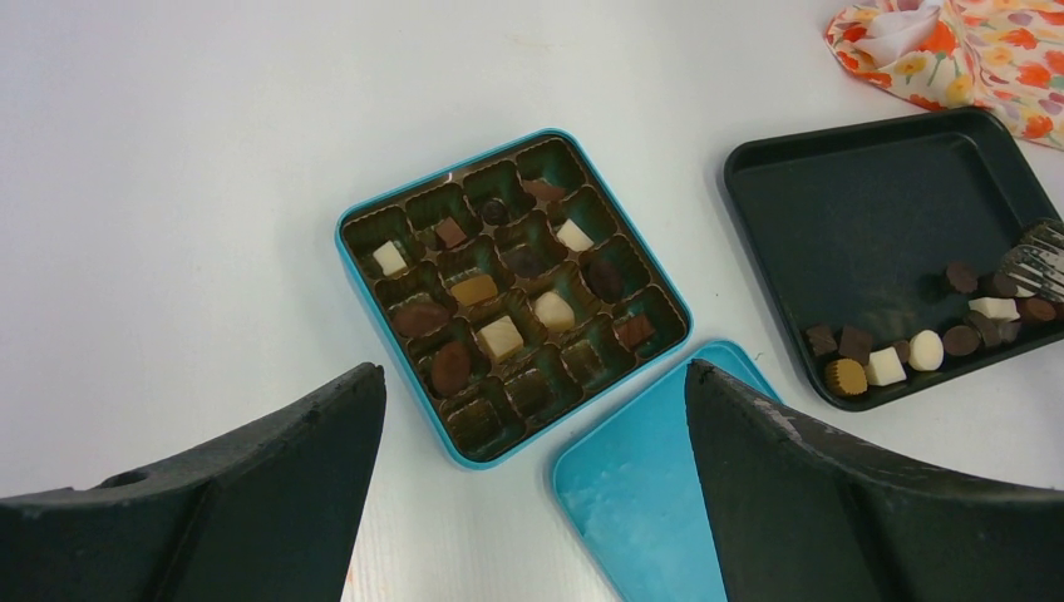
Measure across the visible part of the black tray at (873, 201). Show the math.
True span ≈ 24.1 cm
Edge pixels: (863, 124), (956, 375)
Span in pixels = √((956 - 863)² + (375 - 124)²) = 268 px
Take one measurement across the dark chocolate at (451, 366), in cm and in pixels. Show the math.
True span ≈ 3.5 cm
Edge pixels: (451, 343), (451, 395)
Span in pixels = 395 - 343 = 52 px
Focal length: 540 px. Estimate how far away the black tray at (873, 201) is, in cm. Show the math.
Depth = focal length × true span / span in pixels = 540 × 24.1 / 268 = 48.6 cm
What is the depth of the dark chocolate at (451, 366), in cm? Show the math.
Depth = focal length × true span / span in pixels = 540 × 3.5 / 52 = 36.3 cm
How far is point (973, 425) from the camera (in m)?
0.454
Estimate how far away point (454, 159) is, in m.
0.429
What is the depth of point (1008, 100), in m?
0.563
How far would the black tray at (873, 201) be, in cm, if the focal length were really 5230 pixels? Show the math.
Depth = focal length × true span / span in pixels = 5230 × 24.1 / 268 = 470.3 cm
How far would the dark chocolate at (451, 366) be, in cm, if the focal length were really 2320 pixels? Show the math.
Depth = focal length × true span / span in pixels = 2320 × 3.5 / 52 = 156.2 cm
